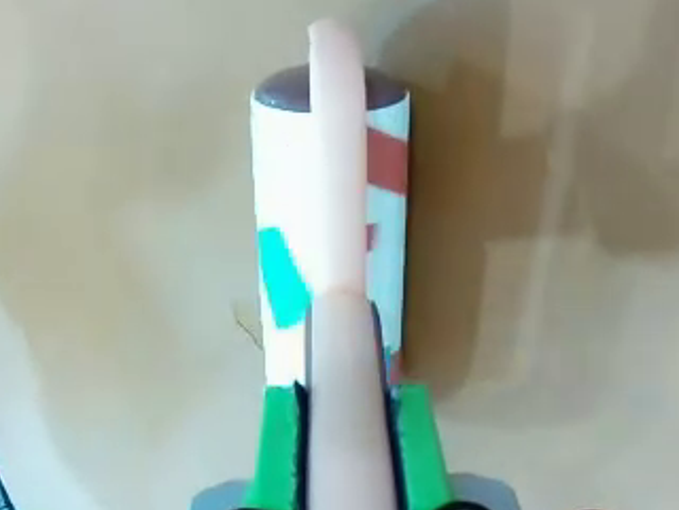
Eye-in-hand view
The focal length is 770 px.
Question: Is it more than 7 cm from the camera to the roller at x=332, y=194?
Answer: Yes

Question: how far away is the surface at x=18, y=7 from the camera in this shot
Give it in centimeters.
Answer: Around 41.1 cm.

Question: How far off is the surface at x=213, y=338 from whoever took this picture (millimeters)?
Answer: Around 337 mm.

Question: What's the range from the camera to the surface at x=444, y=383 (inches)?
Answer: Roughly 9.3 in from the viewpoint.

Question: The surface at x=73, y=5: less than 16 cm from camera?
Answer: No

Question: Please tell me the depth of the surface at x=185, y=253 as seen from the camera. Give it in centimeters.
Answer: I'd say 33.5 cm.

